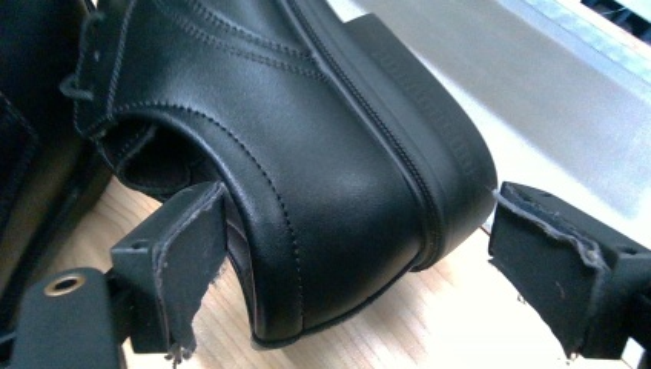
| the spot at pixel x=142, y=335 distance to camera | 6.6 cm. |
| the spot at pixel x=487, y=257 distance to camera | 17.9 cm. |
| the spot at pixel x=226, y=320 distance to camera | 14.0 cm. |
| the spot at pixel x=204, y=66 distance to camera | 10.2 cm. |
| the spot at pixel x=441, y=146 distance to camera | 10.9 cm. |
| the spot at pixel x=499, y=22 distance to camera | 29.4 cm. |
